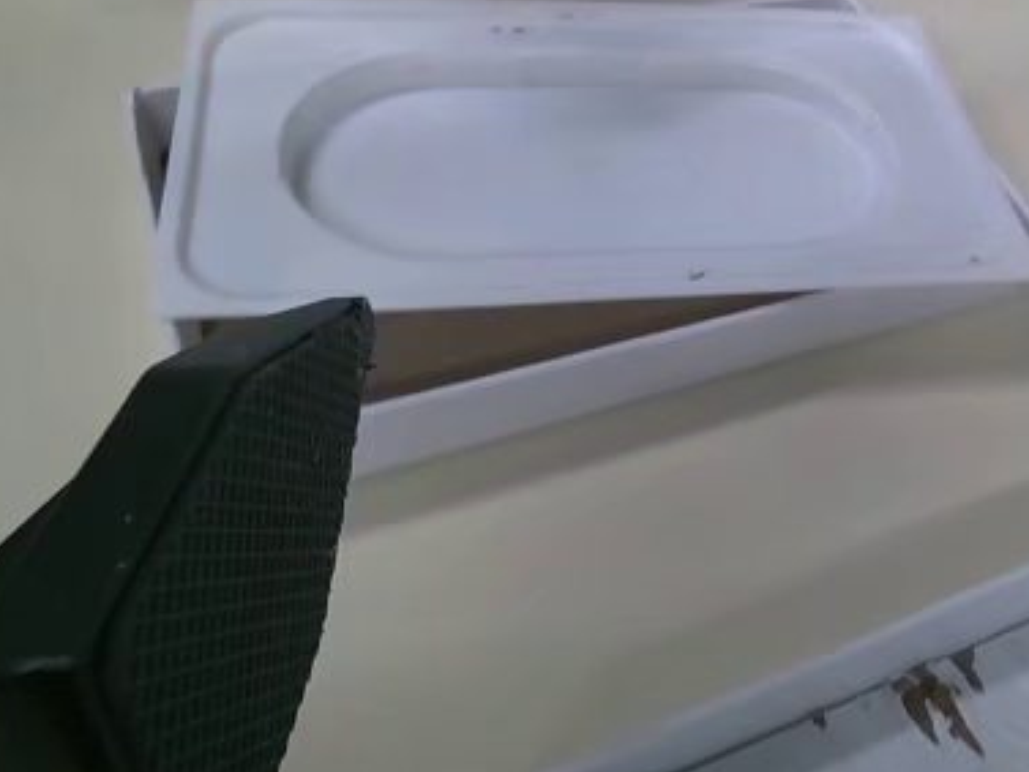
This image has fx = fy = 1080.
Prompt: For the log: distance between the white box at (416, 426) and the lid at (402, 154) in m?
Response: about 0.069 m

Prompt: Quick question, how long is the lid at (402, 154) in m?
Response: about 0.176 m

Prompt: How far away does the white box at (416, 426) sit from the point where this was shot in m?
Response: about 0.193 m

Prompt: Where along the depth axis is the lid at (402, 154), counting from the camera in m?
Response: about 0.235 m

